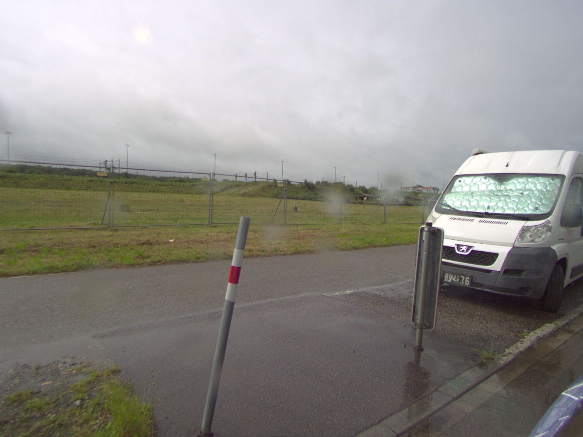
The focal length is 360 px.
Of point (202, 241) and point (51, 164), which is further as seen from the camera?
point (51, 164)

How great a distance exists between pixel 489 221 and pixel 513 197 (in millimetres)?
708

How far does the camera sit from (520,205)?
18.2 ft

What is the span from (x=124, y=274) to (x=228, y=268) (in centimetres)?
180

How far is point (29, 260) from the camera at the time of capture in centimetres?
602

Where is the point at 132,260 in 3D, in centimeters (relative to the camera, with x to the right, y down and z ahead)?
(-294, 75, 664)

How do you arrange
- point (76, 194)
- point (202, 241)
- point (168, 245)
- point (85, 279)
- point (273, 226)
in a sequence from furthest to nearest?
point (76, 194), point (273, 226), point (202, 241), point (168, 245), point (85, 279)

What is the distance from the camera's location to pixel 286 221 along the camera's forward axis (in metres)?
17.4

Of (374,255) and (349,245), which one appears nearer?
(374,255)

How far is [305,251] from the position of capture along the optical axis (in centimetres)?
911

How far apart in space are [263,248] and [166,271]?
115 inches

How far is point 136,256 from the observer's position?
23.4 feet

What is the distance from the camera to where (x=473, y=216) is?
5.84 metres

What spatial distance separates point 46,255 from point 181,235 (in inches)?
135

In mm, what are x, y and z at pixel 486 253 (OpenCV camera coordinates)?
(2821, 489, 5324)

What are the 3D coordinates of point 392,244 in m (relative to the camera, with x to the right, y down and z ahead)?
(3.13, 0.79, 11.30)

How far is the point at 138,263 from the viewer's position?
6.58m

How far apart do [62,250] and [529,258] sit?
804 centimetres

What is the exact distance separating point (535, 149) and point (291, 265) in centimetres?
480

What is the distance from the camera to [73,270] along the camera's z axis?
589cm

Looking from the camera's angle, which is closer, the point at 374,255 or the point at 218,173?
the point at 374,255

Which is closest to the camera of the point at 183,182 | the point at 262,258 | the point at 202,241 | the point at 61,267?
the point at 61,267

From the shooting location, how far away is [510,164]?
6.30 meters
